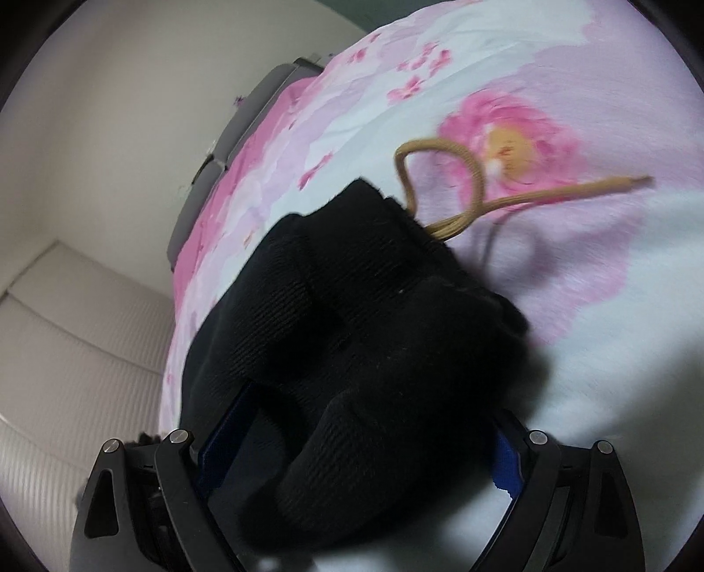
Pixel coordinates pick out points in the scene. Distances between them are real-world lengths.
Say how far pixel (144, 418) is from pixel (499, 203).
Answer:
I get 77.5 inches.
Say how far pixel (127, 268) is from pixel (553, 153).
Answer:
I get 113.7 inches.
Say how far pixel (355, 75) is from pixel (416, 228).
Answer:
I get 18.3 inches.
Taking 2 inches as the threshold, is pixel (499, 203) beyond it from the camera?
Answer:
Yes
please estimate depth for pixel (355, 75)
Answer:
Roughly 14.1 inches.
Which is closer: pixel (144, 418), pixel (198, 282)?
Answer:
Going with pixel (198, 282).
